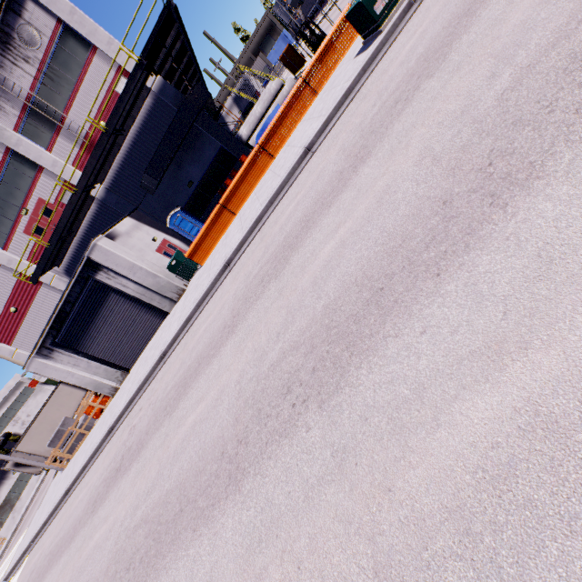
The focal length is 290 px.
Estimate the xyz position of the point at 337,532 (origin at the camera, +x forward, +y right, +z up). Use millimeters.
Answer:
(2574, 414, -2136)

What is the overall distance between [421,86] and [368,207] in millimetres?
2906

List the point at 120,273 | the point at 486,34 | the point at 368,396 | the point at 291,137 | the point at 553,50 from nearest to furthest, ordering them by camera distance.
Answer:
the point at 368,396 → the point at 553,50 → the point at 486,34 → the point at 291,137 → the point at 120,273

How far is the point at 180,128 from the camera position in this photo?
1830cm

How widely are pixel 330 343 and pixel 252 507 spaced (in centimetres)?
225

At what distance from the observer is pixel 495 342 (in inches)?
91.0

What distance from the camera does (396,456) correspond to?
249 centimetres

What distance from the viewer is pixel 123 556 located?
595 centimetres

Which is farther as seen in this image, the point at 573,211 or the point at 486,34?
the point at 486,34

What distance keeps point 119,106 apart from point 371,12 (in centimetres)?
1376

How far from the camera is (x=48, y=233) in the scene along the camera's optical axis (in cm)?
2073

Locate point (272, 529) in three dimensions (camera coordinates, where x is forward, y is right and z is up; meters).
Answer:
(3.18, -0.20, -2.61)

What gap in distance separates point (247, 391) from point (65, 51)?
2305 centimetres

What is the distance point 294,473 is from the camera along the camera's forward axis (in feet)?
10.9

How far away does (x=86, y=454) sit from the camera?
50.5 feet

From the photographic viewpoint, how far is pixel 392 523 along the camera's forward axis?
2.26 meters

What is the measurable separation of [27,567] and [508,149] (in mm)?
24173

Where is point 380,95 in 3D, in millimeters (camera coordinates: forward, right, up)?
(7270, 2238, 4873)

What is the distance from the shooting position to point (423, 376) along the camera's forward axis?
265 cm

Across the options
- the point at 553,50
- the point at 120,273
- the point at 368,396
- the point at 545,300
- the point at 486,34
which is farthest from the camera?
the point at 120,273

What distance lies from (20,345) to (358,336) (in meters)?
31.2

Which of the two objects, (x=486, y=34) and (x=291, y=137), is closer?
(x=486, y=34)

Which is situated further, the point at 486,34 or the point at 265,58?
the point at 265,58
